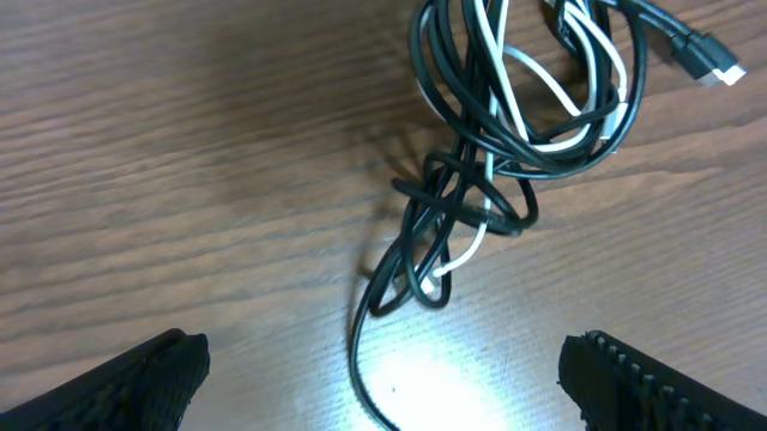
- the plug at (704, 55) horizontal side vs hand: right
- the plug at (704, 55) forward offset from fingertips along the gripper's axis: 0.138 metres
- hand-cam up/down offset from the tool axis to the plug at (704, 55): 0.059 metres up
